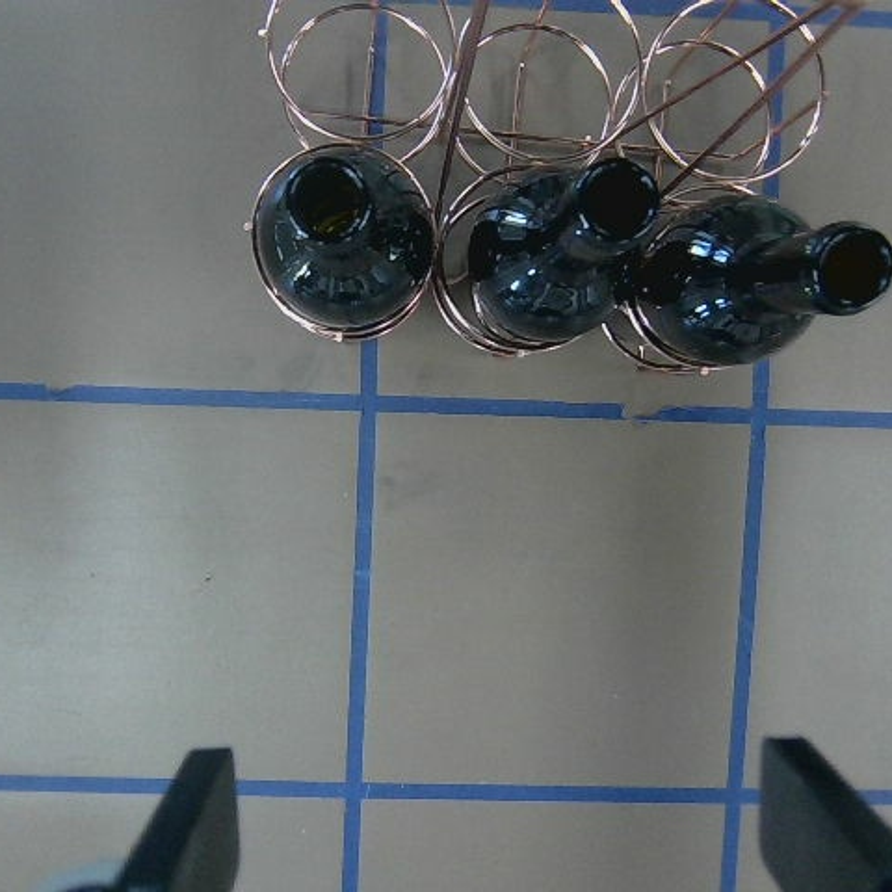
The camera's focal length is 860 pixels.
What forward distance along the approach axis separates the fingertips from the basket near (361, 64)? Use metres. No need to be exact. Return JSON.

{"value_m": 0.36}

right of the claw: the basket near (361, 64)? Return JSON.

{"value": false}

